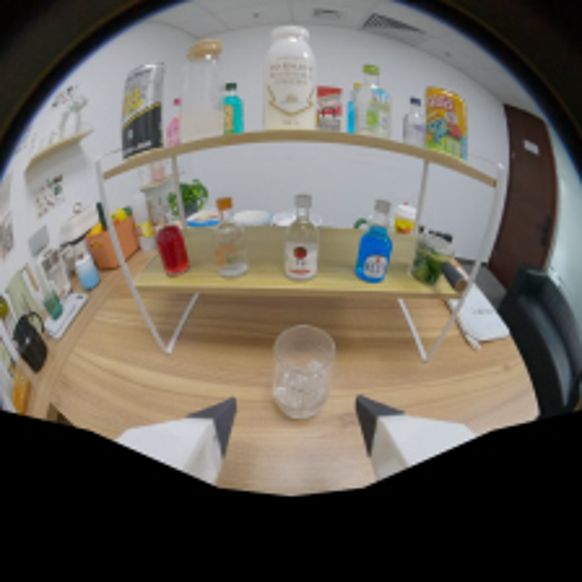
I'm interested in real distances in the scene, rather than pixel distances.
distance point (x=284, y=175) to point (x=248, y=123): 59.8 centimetres
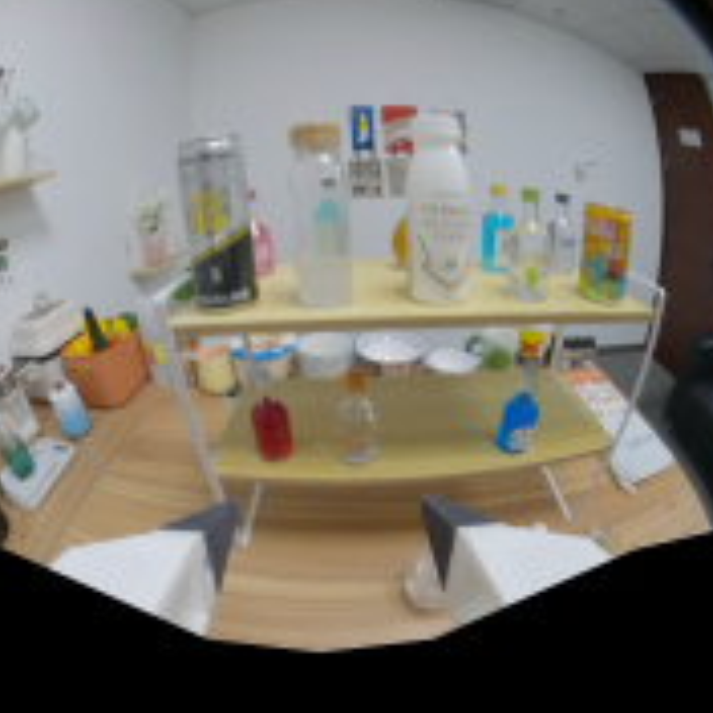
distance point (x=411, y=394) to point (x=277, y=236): 178.5 centimetres
